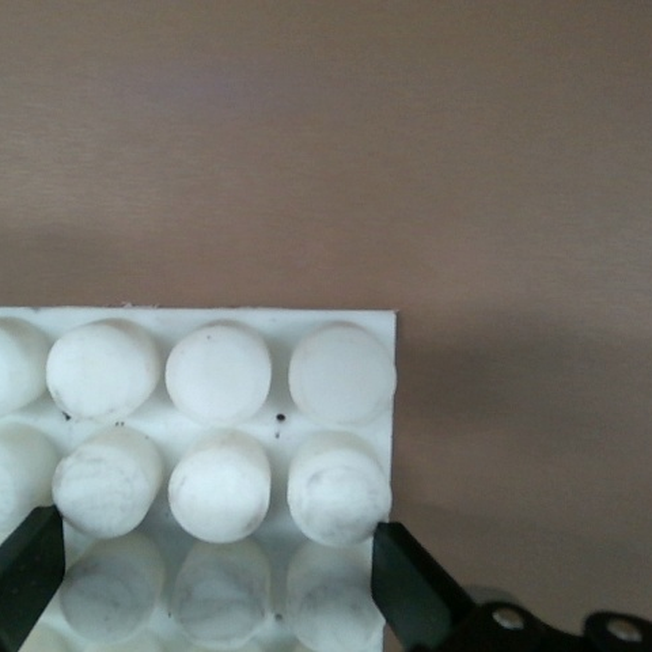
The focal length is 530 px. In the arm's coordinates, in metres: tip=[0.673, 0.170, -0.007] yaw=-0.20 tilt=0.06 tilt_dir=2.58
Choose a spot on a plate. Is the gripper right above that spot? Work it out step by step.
Plate: at (178, 436)
Going straight down, the gripper lands at: (226, 519)
Error right in the image ≈ -0.011 m
Error up in the image ≈ 0.031 m
Image right, in the arm's axes = (cos(yaw), sin(yaw)) = (cos(-0.20), sin(-0.20)) = (0.980, -0.199)
Image up, in the arm's axes = (-sin(yaw), cos(yaw)) = (0.199, 0.980)
Move = error right × image right + error up × image up = -0.011 × (0.980, -0.199) + 0.031 × (0.199, 0.980) = (-0.005, 0.033) m
New position = tip + move = (0.673, 0.170) + (-0.005, 0.033) = (0.668, 0.203) m
Distance to move = √((-0.005)² + 0.033²) = 0.033 m
Lined up (within 0.02 m)? 0.033 ≥ 0.02, so no
